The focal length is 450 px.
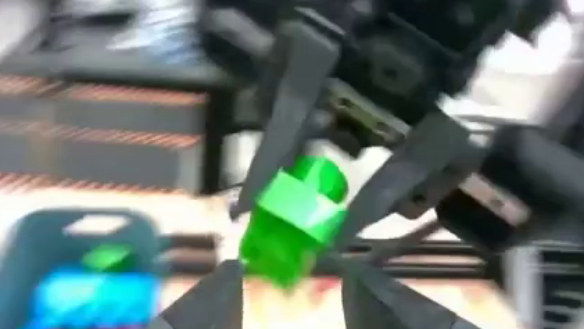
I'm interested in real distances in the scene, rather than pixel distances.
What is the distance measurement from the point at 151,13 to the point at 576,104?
29.82 inches

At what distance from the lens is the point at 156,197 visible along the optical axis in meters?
0.79

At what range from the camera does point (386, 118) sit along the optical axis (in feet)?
0.68

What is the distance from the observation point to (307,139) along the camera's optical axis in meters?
0.18

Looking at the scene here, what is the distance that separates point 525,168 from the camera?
20.1cm

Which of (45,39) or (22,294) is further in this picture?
(45,39)

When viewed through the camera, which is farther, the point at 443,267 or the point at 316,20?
the point at 443,267

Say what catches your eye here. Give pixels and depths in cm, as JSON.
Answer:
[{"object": "green block", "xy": [292, 220], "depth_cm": 14.4}, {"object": "tub", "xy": [71, 285], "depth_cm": 50.3}]

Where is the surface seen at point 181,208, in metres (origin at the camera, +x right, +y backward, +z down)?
(-0.197, -0.778, 0.079)

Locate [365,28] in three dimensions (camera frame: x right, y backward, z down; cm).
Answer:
(3.1, -20.0, -5.8)

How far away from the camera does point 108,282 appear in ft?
1.75

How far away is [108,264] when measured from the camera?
574 millimetres

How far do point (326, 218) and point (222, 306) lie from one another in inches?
3.05

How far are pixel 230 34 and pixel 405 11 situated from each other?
0.08 metres

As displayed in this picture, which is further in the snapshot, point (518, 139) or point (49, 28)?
point (49, 28)

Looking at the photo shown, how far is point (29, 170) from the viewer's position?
2.816ft

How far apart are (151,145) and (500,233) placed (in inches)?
34.35

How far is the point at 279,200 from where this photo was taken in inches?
5.80
